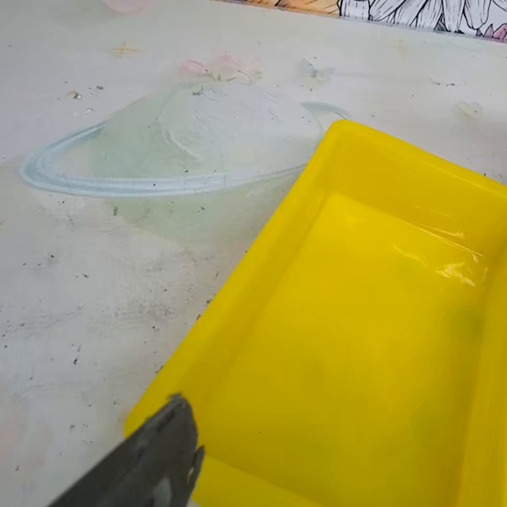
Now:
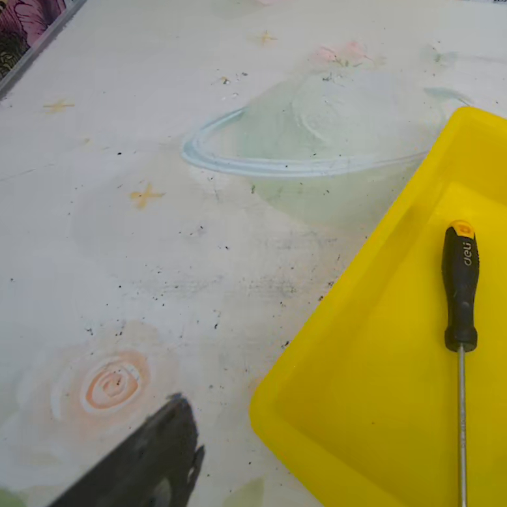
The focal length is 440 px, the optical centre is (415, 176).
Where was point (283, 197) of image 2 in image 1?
[151, 217]
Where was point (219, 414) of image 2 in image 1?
[84, 454]
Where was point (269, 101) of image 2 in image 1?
[130, 116]
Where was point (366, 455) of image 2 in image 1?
[254, 465]
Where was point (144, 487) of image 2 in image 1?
on the gripper
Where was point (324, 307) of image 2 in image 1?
[204, 321]
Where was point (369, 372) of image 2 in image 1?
[254, 384]
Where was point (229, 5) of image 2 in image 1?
[77, 12]
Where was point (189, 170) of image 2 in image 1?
[34, 194]
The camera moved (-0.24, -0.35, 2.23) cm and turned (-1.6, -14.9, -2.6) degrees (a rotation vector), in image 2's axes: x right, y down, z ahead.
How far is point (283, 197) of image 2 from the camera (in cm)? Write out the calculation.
In image 1: (151, 217)
Lens distortion: small
Corrected for the turn = (151, 217) rotated by (1.6, 14.9, 2.6) degrees = (287, 193)
Parallax in x = 287 - 283 = 4 px, too small to triangulate
Depth ≈ 35.2 cm
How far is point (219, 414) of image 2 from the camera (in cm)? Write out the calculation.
In image 1: (84, 454)
Lens distortion: small, but non-square pixels can throw off triangulation
Depth ≈ 25.1 cm
